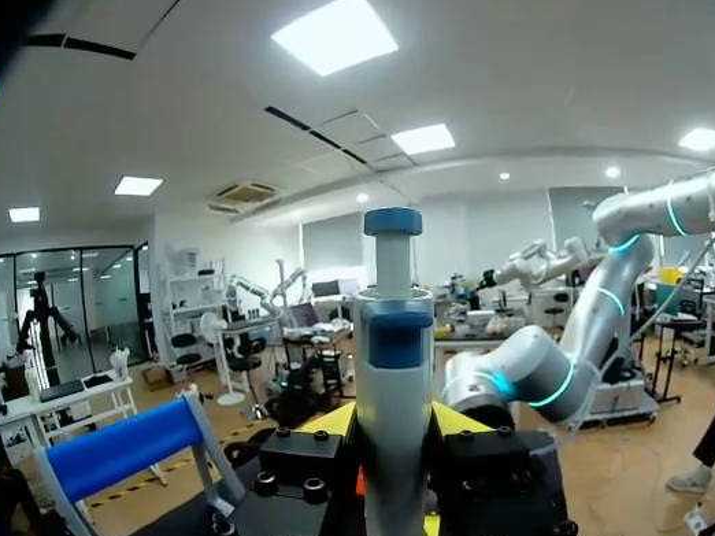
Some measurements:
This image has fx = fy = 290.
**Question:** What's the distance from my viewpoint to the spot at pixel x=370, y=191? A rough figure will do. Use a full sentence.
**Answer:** The spot at pixel x=370, y=191 lies at roughly 4.5 m from the camera.

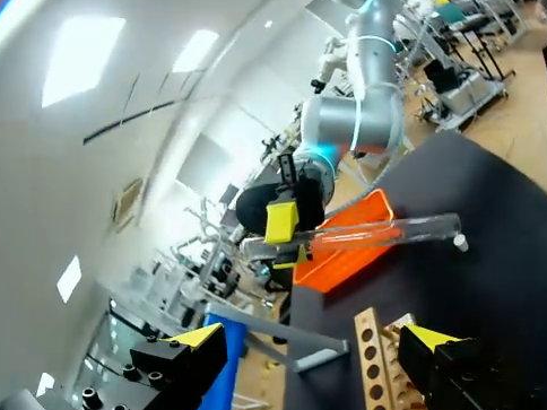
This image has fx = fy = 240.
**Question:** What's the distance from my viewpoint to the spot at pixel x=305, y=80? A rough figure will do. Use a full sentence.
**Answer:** The spot at pixel x=305, y=80 lies at roughly 4.5 m from the camera.

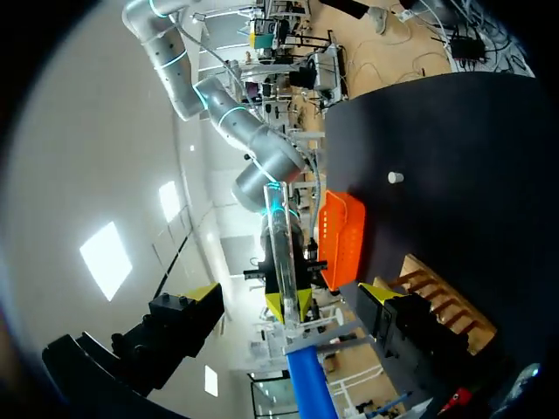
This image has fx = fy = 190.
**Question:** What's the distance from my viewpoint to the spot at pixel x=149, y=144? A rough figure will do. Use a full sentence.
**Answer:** The spot at pixel x=149, y=144 lies at roughly 2.0 m from the camera.

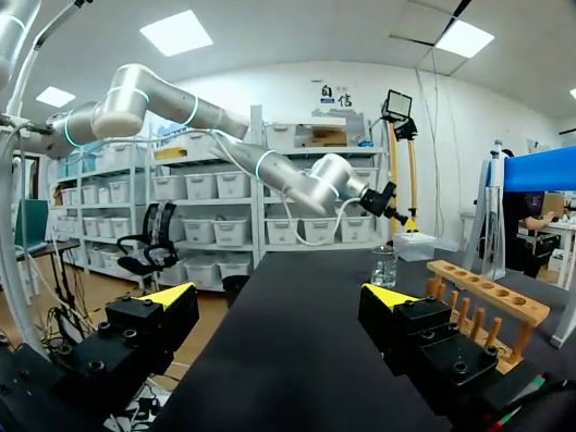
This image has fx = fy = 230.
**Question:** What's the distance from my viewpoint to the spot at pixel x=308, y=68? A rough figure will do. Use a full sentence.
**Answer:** The spot at pixel x=308, y=68 lies at roughly 2.3 m from the camera.

